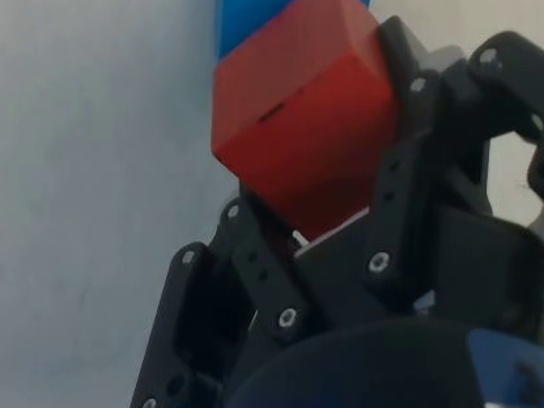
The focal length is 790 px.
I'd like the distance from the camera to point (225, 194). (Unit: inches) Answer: Roughly 14.8 in
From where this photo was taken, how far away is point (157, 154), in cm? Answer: Roughly 36.0 cm
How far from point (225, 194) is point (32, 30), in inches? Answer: Roughly 4.5 in
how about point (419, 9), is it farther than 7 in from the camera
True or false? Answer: True
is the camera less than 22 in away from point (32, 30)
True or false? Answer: True
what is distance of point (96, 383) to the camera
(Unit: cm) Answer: Roughly 45.3 cm
